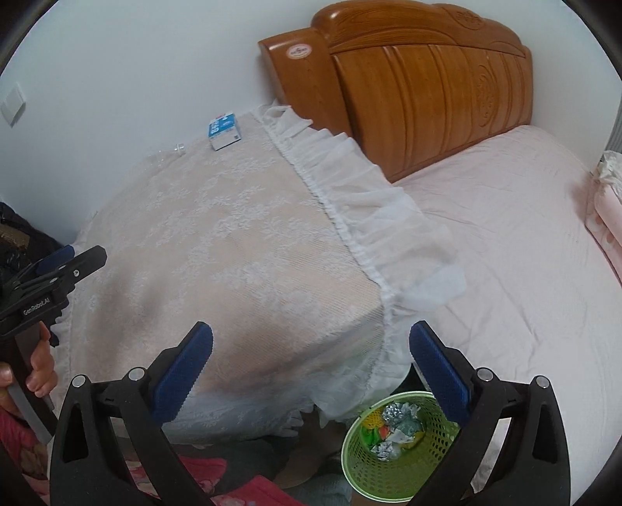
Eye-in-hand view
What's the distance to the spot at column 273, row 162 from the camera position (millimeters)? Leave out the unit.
368
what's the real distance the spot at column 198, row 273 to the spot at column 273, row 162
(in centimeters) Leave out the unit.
21.3
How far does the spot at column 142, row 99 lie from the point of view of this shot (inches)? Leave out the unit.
15.0
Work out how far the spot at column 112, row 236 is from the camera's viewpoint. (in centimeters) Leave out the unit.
39.0
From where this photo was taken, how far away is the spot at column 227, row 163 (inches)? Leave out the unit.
16.0
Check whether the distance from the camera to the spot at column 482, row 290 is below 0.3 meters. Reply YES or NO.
NO.
